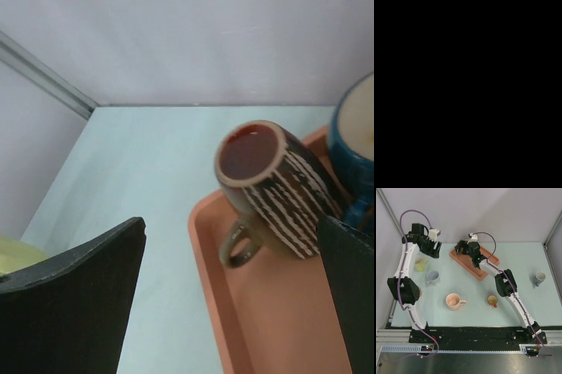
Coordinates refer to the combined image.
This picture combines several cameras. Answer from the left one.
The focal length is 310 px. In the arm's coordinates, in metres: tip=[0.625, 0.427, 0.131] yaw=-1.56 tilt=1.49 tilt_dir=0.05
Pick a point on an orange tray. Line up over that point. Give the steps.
Orange tray: pixel (291, 328)
Going straight down, the gripper lands at: (282, 259)
Error right in the image ≈ -0.006 m (measured in the arm's xy plane; from this camera angle, the point appears right of the landing spot)
Error up in the image ≈ -0.039 m
Image right, in the arm's axes = (cos(yaw), sin(yaw)) = (cos(-1.56), sin(-1.56)) = (0.011, -1.000)
Image up, in the arm's axes = (-sin(yaw), cos(yaw)) = (1.000, 0.011)
Move = error right * image right + error up * image up = -0.006 * (0.011, -1.000) + (-0.039) * (1.000, 0.011) = (-0.039, 0.006) m
New position = tip + move = (0.625, 0.427) + (-0.039, 0.006) = (0.586, 0.433) m
Distance to move = sqrt((-0.039)^2 + 0.006^2) = 0.039 m
Lined up before moving (within 0.02 m)? 0.039 >= 0.02, so no
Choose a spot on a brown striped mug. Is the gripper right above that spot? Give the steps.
Brown striped mug: pixel (280, 191)
Going straight down, the gripper lands at: (282, 259)
Error right in the image ≈ 0.024 m
Error up in the image ≈ 0.013 m
Image right, in the arm's axes = (cos(yaw), sin(yaw)) = (cos(-1.56), sin(-1.56)) = (0.011, -1.000)
Image up, in the arm's axes = (-sin(yaw), cos(yaw)) = (1.000, 0.011)
Move = error right * image right + error up * image up = 0.024 * (0.011, -1.000) + 0.013 * (1.000, 0.011) = (0.013, -0.024) m
New position = tip + move = (0.625, 0.427) + (0.013, -0.024) = (0.638, 0.403) m
Distance to move = sqrt(0.013^2 + (-0.024)^2) = 0.027 m
Lined up (within 0.02 m)? 0.027 >= 0.02, so no
